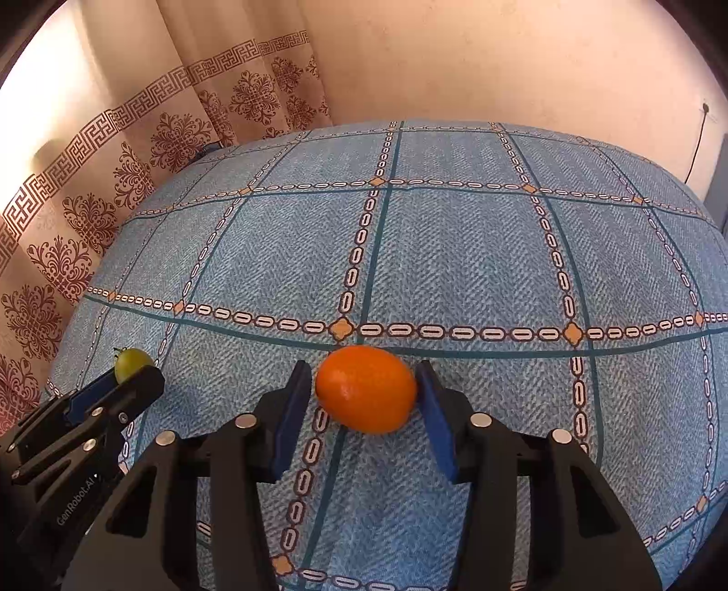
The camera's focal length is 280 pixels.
Measured from the camera, the farther of point (442, 319) and point (452, 192) is point (452, 192).
Measured from the camera, the farther of point (188, 352) and point (532, 190) is point (532, 190).
Measured from the camera, the farther of point (305, 438) and point (515, 151) is point (515, 151).
